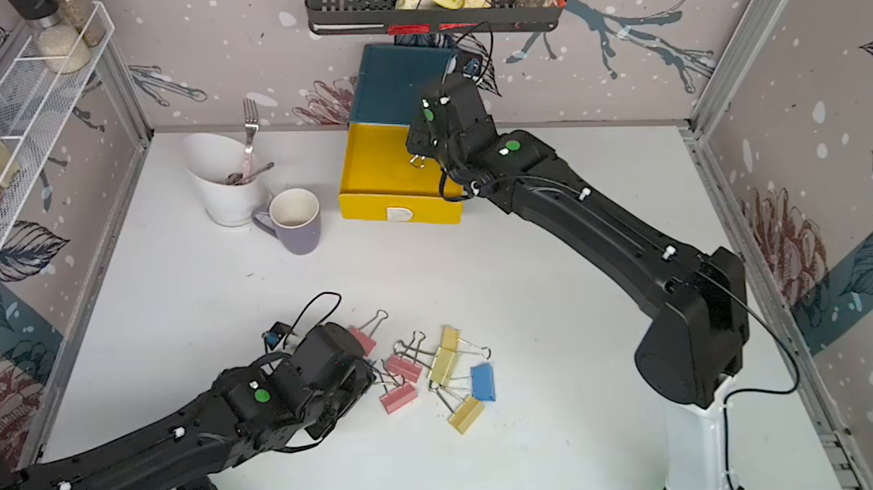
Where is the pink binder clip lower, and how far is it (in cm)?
(391, 400), 86.1 cm
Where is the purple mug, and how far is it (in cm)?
(294, 214), 101.5 cm
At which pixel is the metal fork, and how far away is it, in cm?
(250, 110), 104.0 cm
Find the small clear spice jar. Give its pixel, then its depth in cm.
(79, 12), 87.4 cm
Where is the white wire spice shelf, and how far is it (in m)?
(35, 80), 0.865 m
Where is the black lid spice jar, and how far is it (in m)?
(61, 47), 0.842 m
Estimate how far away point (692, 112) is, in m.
1.252
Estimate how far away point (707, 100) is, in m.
1.209
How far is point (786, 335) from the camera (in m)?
0.979
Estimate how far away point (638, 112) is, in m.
1.244
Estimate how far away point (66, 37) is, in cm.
85.0
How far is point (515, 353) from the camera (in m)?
0.907
